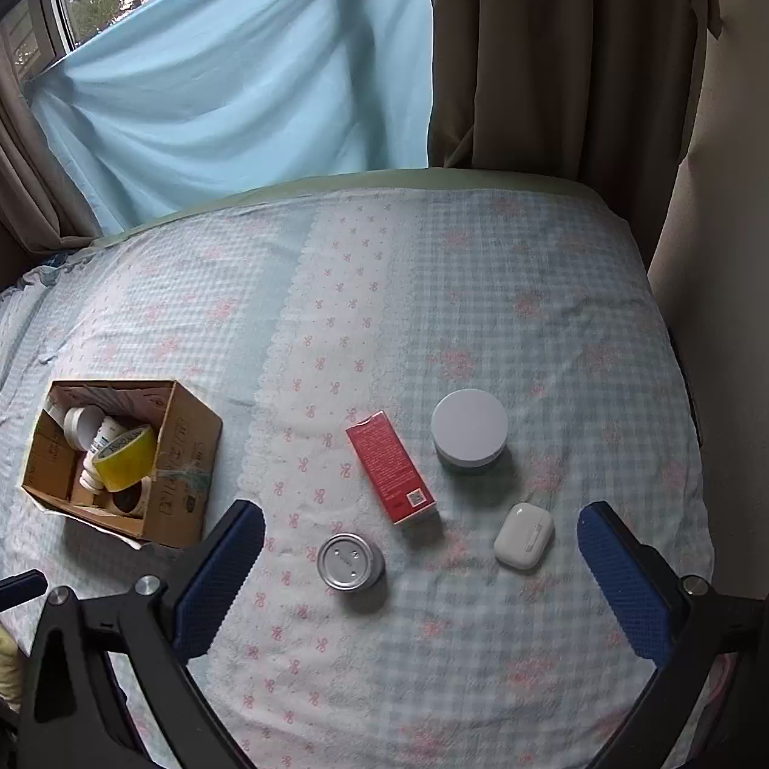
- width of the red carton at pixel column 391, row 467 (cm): 4
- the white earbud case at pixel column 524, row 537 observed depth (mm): 302
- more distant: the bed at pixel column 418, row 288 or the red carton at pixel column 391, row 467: bed
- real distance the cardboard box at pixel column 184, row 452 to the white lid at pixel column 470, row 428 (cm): 29
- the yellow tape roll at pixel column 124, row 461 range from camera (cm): 32
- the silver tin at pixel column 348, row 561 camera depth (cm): 30
